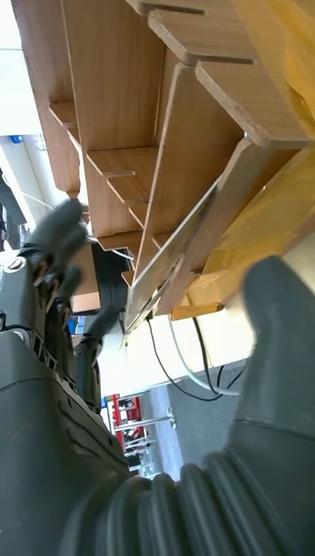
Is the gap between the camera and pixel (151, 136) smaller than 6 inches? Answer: No
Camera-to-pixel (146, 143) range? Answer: 7.8 inches
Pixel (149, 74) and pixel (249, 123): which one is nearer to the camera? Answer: Pixel (249, 123)
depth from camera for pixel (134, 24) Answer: 5.4 inches
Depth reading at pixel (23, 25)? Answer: 6.4 inches
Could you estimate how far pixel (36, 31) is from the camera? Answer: 6.5 inches
